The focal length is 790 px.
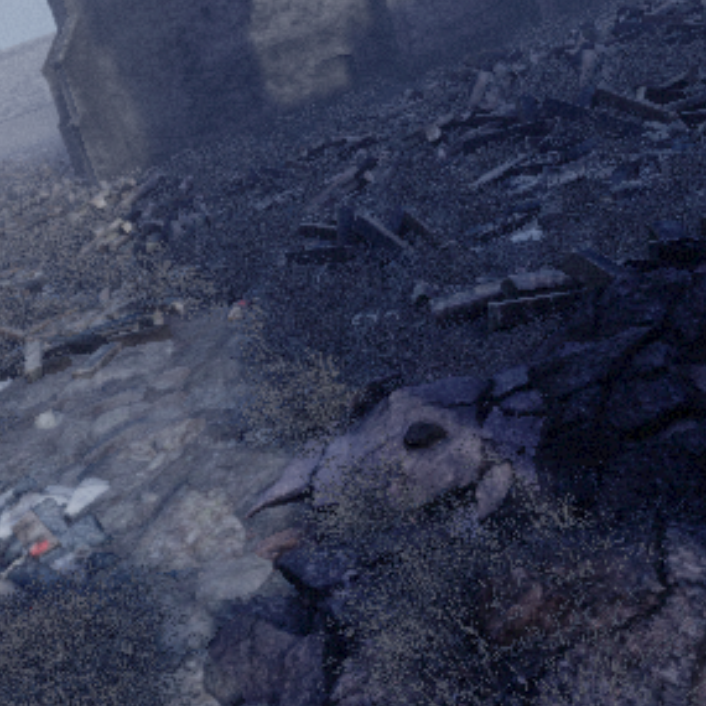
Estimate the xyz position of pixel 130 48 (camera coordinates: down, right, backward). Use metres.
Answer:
(-8.76, -6.38, -21.05)

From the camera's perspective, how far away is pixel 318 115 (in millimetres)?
21824

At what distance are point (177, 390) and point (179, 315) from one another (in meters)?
2.32

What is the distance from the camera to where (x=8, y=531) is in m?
6.12

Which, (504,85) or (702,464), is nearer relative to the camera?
(702,464)

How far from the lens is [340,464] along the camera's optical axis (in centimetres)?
541

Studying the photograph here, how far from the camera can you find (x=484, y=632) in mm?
3788

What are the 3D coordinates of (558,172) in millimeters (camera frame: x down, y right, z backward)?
(-2299, 2444, -10244)

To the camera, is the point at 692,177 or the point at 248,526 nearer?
the point at 248,526

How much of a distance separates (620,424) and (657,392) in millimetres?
245

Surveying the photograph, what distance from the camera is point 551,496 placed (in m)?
4.55

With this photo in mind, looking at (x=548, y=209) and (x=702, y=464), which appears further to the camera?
(x=548, y=209)

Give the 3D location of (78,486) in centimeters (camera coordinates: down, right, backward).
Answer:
(108, -227, -641)

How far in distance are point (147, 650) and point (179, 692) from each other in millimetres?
423

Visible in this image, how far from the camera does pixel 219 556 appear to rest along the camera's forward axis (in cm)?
526

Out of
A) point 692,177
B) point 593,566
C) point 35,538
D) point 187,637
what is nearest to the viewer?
point 593,566

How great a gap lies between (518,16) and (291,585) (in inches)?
925

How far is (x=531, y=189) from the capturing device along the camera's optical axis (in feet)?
32.3

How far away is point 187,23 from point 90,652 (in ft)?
65.1

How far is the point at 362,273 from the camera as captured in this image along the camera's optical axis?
27.5ft

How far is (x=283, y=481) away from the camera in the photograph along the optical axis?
226 inches

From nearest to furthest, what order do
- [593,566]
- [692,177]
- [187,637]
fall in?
[593,566], [187,637], [692,177]

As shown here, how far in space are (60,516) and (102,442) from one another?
1167mm
